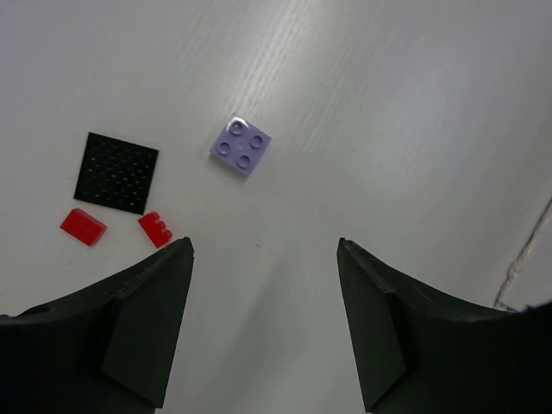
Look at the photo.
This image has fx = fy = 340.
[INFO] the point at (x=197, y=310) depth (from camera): 25.4 cm.
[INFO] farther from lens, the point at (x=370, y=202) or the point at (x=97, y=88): The point at (x=370, y=202).
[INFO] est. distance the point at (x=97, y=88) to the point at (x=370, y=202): 21.5 cm.
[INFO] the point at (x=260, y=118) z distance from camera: 24.8 cm.
